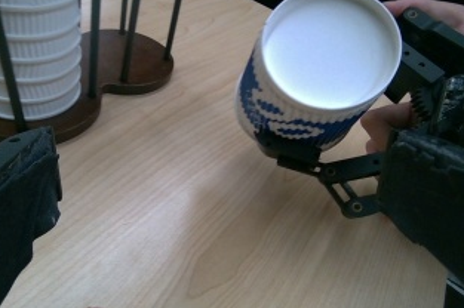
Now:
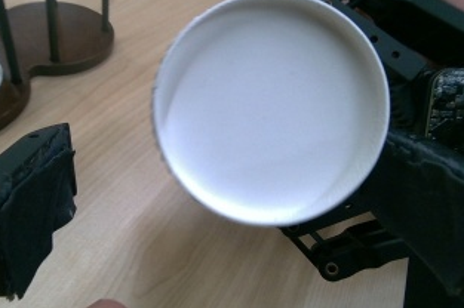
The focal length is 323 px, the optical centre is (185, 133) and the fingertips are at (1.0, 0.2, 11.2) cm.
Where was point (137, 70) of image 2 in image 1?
[192, 97]
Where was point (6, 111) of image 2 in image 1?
[83, 121]
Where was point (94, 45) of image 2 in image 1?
[156, 71]
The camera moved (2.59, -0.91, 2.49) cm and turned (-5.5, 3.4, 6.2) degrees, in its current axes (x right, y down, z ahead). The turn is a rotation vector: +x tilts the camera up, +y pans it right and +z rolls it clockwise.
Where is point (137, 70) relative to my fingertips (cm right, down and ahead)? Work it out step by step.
Match in image 1: (192, 97)
Lens distortion: small
Corrected for the turn = (192, 97) rotated by (5.5, -3.4, -6.2) degrees = (167, 66)
Disparity in x = 167 − 137 = 30 px
Pixels from centre = 167 − 185 = -18 px
Depth = (focal length × move right − pixels from centre × move ahead) / disparity = (323 × 2.59 − (-18) × 2.49) / 30 = (836.57 − (-44.82)) / 30 = 881.39 / 30 = 29.4 cm
Right of the camera = (x − centre x) × depth / focal length = (137 − 185) × 29.4 / 323 = -4.4 cm
Down from the camera = (y − centre y) × depth / focal length = (70 − 133) × 29.4 / 323 = -5.7 cm
Offset = (right, down, depth) − fingertips = (-4.4, -5.7, 29.4) − (1.0, 0.2, 11.2) = (-5.4, -5.9, 18.2) cm
Would the fingertips close on that exact spot? no
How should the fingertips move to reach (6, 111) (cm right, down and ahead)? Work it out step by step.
Match in image 1: (83, 121)
Lens distortion: small
Corrected for the turn = (83, 121) rotated by (5.5, -3.4, -6.2) degrees = (58, 102)
Disparity in x = 58 − 6 = 52 px
Pixels from centre = 58 − 185 = -127 px
Depth = (focal length × move right − pixels from centre × move ahead) / disparity = (323 × 2.59 − (-127) × 2.49) / 52 = (836.57 − (-316.23)) / 52 = 1152.8 / 52 = 22.2 cm
Right of the camera = (x − centre x) × depth / focal length = (6 − 185) × 22.2 / 323 = -12.3 cm
Down from the camera = (y − centre y) × depth / focal length = (111 − 133) × 22.2 / 323 = -1.5 cm
Offset = (right, down, depth) − fingertips = (-12.3, -1.5, 22.2) − (1.0, 0.2, 11.2) = (-13.3, -1.7, 11.0) cm
Would the fingertips close on that exact spot? no
